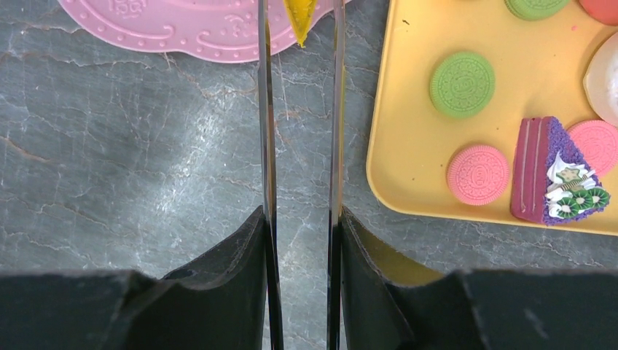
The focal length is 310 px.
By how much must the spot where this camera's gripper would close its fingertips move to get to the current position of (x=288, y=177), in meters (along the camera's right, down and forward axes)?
(-0.012, -0.016, 0.086)

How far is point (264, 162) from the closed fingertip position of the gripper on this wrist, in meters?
0.091

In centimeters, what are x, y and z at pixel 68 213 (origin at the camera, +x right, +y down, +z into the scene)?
(-18.3, 2.9, 23.9)

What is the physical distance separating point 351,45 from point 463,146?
4.31 inches

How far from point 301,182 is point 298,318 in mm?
114

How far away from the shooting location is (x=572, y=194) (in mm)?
197

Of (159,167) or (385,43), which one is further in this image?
(159,167)

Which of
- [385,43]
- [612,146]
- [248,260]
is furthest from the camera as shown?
[612,146]

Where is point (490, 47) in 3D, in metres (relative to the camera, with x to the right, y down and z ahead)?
(0.127, -0.089, 0.216)

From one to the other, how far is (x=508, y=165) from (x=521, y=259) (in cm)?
8.2

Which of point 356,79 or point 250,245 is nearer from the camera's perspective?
point 250,245

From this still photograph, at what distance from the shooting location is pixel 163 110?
22.5cm

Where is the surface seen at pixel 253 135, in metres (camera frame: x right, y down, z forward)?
(-0.039, -0.029, 0.229)

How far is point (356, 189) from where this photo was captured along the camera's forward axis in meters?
0.237

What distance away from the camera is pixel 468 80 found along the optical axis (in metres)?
0.213

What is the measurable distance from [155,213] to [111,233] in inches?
1.55

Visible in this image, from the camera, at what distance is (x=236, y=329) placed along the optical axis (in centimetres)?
7.5

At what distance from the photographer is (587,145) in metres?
0.222

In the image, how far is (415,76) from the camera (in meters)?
0.219

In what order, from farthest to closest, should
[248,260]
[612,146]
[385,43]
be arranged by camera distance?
[612,146] > [385,43] > [248,260]

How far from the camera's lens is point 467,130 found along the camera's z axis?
0.744 ft

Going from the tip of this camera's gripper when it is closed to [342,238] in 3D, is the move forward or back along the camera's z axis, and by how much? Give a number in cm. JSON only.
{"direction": "back", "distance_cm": 3.1}

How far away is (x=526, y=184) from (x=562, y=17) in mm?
116

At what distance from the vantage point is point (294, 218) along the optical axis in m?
0.241

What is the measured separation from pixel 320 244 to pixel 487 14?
20.1 cm

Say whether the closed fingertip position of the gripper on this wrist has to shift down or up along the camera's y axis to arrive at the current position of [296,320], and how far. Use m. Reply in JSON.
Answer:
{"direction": "down", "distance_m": 0.101}

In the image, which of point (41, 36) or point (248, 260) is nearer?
point (248, 260)
